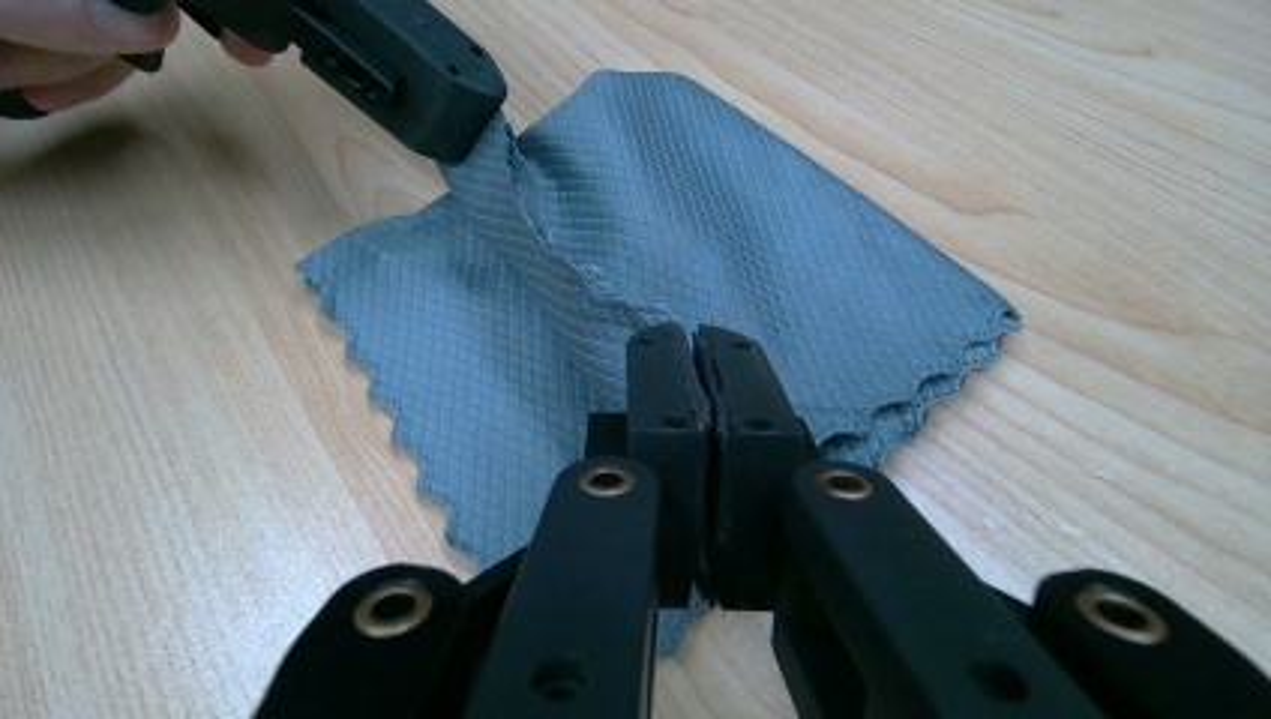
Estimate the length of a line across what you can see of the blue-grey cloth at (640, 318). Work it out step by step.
Actual size: about 12.3 cm
Opposite edges: (402, 449), (862, 197)
Size in pixels = sqrt((862 - 402)^2 + (449 - 197)^2) = 525 px
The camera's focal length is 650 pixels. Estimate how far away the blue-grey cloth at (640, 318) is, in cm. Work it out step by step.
Distance = focal length * actual size / size in pixels = 650 * 12.3 / 525 = 15.2 cm
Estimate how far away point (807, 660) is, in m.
0.068
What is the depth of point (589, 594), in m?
0.054
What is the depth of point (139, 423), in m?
0.147
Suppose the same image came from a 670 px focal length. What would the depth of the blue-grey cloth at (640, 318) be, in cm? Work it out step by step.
Distance = focal length * actual size / size in pixels = 670 * 12.3 / 525 = 15.7 cm
